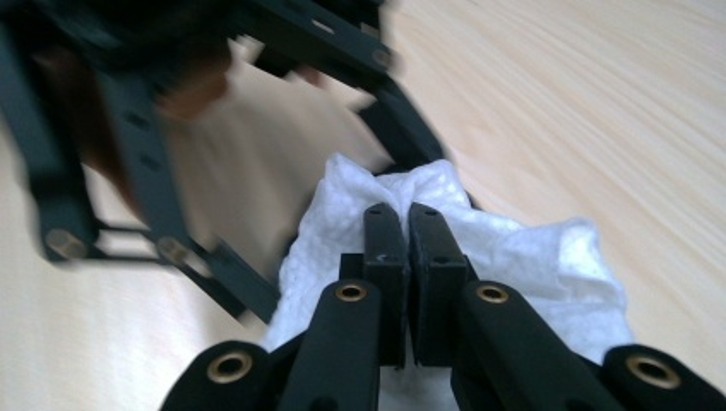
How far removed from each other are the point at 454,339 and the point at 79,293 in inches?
5.85

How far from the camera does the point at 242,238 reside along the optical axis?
0.530ft

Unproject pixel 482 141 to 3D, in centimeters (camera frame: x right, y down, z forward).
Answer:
(6.5, -3.5, 20.4)

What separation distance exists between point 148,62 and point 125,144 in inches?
0.87

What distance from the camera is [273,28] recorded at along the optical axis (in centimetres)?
11.1

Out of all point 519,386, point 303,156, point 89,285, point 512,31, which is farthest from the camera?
point 512,31

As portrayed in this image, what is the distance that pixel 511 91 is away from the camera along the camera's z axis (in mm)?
229

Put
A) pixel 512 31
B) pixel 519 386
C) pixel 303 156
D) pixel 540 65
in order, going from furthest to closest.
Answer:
pixel 512 31
pixel 540 65
pixel 303 156
pixel 519 386

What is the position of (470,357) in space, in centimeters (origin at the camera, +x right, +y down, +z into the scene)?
(1.8, 2.5, 6.2)

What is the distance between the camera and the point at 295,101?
0.213m

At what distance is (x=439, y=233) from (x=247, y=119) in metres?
0.159

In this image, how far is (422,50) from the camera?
24.9cm

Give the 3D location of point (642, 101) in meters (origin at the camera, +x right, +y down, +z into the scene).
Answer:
(0.175, -0.065, 0.231)

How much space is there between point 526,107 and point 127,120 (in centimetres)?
20.7

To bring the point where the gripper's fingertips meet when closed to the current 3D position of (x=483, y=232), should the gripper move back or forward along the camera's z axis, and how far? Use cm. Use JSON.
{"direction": "back", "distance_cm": 2.9}

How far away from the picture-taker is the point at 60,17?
8.6 cm

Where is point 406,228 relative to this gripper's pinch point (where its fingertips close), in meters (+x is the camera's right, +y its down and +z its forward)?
(0.001, -0.001, -0.026)

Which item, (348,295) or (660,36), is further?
(660,36)

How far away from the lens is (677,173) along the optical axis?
0.647 feet

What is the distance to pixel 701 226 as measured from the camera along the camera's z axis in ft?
0.585

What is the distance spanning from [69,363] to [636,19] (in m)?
0.406

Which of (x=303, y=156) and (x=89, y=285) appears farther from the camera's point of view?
(x=303, y=156)

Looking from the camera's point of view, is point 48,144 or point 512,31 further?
point 512,31

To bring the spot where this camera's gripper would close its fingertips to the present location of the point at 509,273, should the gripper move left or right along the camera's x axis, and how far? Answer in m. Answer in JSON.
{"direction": "right", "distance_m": 0.022}

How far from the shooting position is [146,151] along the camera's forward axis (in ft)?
0.304

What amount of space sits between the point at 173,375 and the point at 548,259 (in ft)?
0.418

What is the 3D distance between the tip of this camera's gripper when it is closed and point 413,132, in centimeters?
4.3
